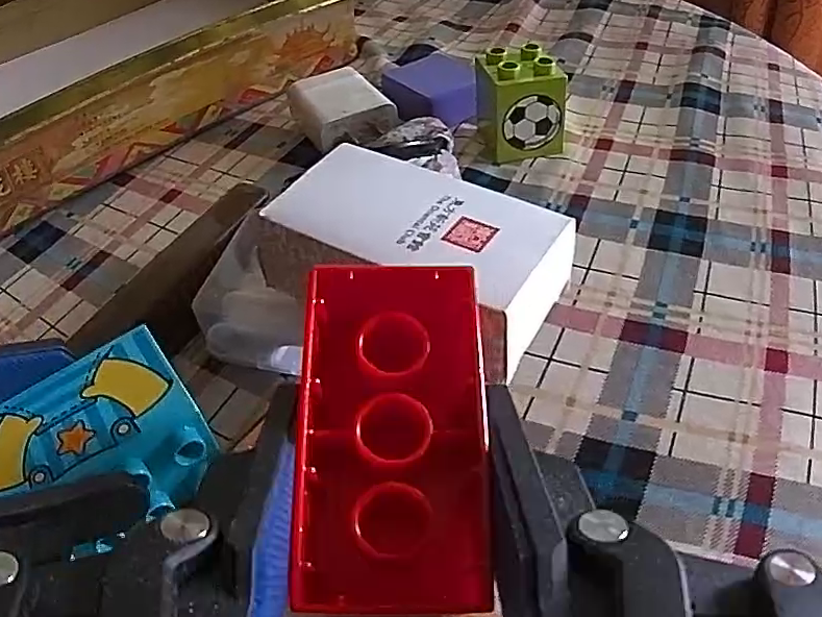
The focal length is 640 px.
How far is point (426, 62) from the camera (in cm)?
31.2
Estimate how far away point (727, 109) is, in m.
0.280
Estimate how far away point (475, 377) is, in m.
0.107
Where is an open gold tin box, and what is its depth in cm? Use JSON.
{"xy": [129, 134], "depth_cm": 28.7}
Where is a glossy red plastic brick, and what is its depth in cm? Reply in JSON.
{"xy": [391, 442], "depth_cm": 10.3}
